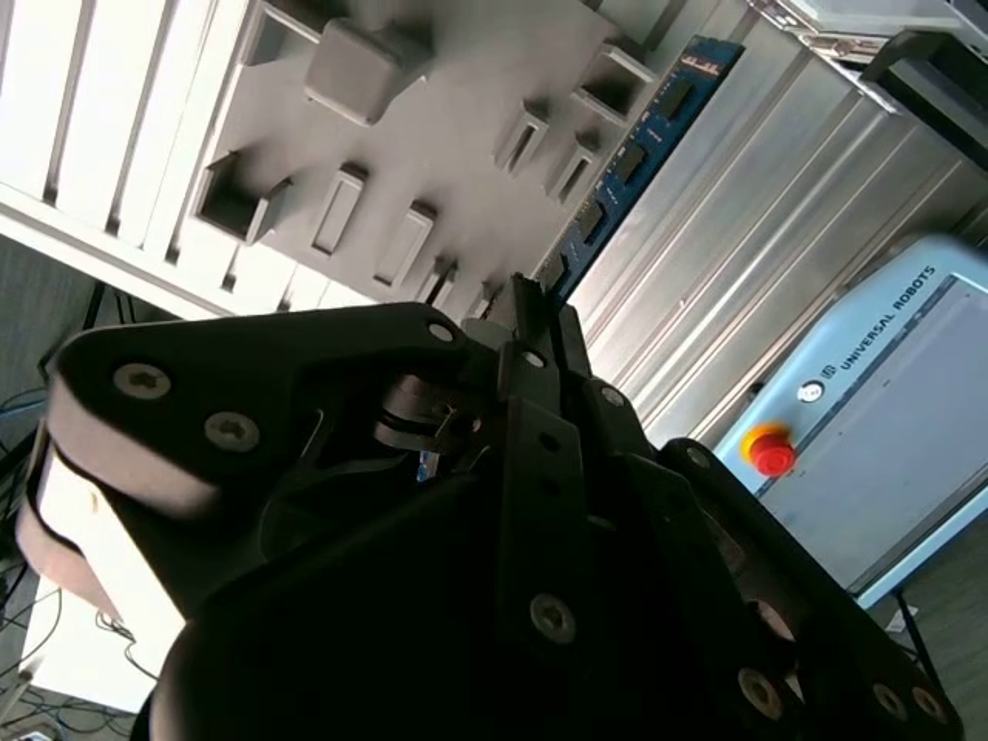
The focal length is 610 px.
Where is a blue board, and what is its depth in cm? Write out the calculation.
Location: (687, 88)
Edges: (546, 294), (720, 40)
Span in pixels = sqrt((720 - 546)^2 + (294 - 40)^2) = 308 px
Physical span ≈ 7.4 cm
Distance from the camera = focal length * physical span / span in pixels = 610 * 7.4 / 308 = 14.7 cm
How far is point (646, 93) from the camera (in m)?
0.314
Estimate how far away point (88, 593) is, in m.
0.087
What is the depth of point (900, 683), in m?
0.086
